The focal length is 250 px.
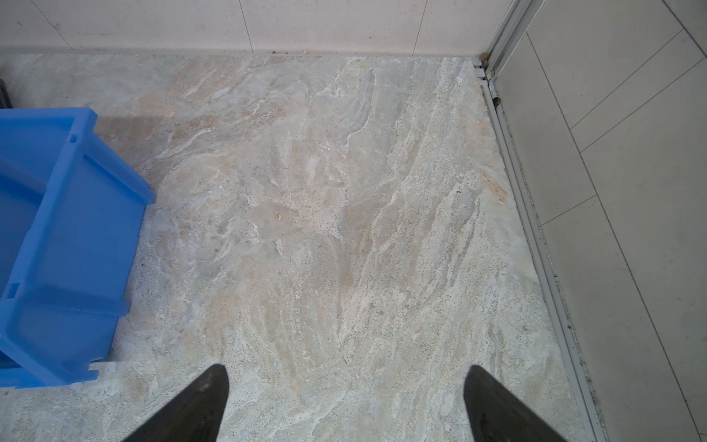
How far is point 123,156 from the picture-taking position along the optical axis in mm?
368

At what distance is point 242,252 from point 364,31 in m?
0.42

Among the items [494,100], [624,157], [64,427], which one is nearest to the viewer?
[64,427]

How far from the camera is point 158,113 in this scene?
0.40 m

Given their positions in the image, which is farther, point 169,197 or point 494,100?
point 494,100

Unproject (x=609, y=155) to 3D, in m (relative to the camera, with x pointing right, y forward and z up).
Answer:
(0.322, 0.301, 0.082)

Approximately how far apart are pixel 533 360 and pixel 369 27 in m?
0.54

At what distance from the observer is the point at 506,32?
443mm

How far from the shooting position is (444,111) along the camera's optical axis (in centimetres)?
42.3

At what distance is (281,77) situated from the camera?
43.9cm

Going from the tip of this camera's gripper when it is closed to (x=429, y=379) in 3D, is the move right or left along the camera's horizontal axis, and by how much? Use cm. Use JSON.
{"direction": "right", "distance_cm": 9.2}

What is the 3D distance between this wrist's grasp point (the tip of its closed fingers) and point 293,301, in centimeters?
21.7

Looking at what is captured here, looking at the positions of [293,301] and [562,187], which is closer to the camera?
[293,301]

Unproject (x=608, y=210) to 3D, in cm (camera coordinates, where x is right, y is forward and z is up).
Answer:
(32.1, 30.2, 2.0)

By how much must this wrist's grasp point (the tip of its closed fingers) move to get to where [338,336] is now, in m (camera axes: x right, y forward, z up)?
(-0.010, 0.192, -0.066)

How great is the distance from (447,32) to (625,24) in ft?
0.81

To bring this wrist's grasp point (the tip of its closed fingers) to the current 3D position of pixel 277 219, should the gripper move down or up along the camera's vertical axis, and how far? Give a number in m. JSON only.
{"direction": "up", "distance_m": 0.061}

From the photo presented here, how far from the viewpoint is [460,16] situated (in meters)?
0.43

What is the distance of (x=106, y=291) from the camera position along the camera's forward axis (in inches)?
10.71

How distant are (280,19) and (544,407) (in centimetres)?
63.8

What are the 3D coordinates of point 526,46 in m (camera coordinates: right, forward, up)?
(0.311, 0.425, 0.290)

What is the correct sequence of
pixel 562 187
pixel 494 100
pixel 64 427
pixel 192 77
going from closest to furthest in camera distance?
1. pixel 64 427
2. pixel 562 187
3. pixel 192 77
4. pixel 494 100

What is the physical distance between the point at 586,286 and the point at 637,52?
25.7 cm

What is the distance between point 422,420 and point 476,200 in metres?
0.27

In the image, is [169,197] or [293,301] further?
[169,197]

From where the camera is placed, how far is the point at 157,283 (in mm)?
302

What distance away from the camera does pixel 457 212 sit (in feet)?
1.15
